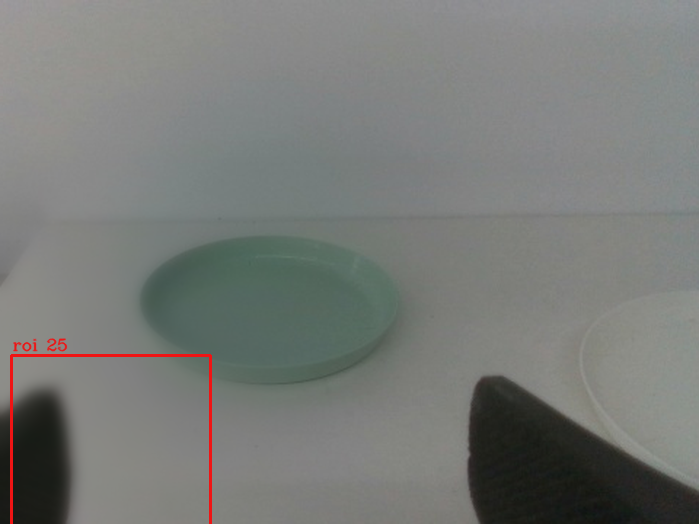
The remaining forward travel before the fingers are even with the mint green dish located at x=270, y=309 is 33.3 centimeters.
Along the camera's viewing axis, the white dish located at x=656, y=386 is 39.4 centimeters out.
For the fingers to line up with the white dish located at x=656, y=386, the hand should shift 23.9 centimeters to the right.
